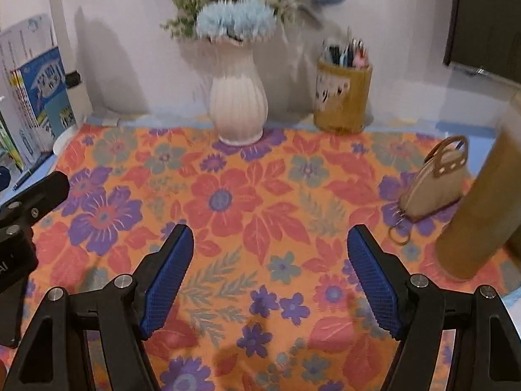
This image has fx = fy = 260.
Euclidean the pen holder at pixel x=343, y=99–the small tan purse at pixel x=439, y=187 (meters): 0.200
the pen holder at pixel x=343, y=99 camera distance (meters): 0.385
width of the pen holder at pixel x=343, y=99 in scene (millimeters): 86
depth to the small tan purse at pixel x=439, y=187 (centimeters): 25.5
